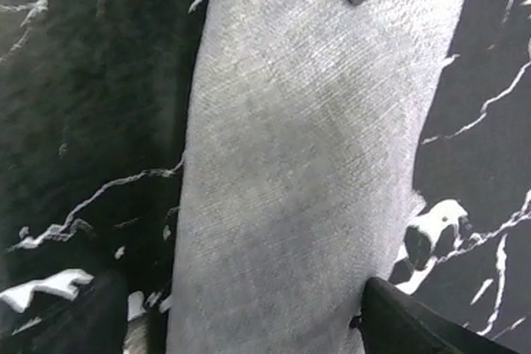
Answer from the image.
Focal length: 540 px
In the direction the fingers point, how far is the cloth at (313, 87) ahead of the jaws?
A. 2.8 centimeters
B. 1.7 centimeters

A.

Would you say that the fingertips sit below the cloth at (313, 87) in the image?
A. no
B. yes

B.

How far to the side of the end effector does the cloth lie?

1.9 centimeters to the right

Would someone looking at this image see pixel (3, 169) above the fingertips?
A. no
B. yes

B.

